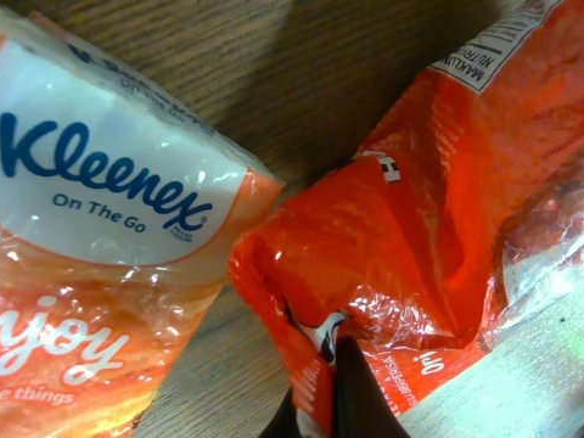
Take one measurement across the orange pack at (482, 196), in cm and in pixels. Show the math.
True span ≈ 6.3 cm
Edges: (404, 93), (558, 296)
Span in pixels = √((558 - 404)² + (296 - 93)²) = 255 px
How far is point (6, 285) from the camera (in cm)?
6.1
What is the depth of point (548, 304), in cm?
9.8
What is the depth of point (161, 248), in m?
0.070
